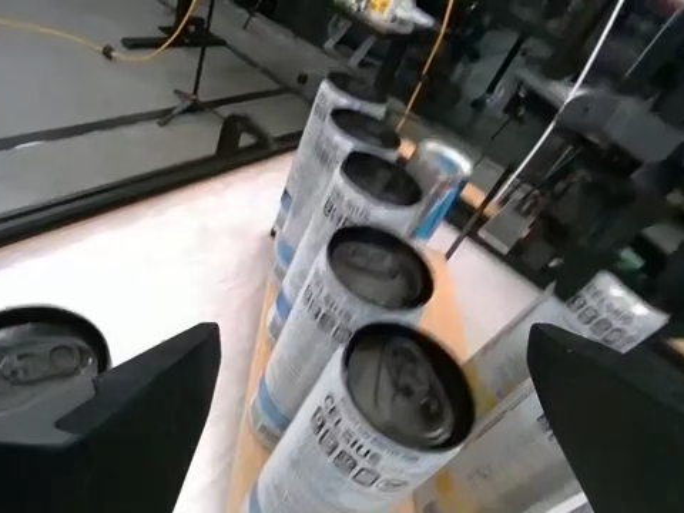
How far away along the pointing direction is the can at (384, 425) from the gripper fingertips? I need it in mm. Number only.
32
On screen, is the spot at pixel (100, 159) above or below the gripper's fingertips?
above
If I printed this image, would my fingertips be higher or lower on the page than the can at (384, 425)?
higher
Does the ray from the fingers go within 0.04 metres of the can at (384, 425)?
no
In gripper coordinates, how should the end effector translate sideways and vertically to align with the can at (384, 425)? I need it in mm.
8 right / 51 down
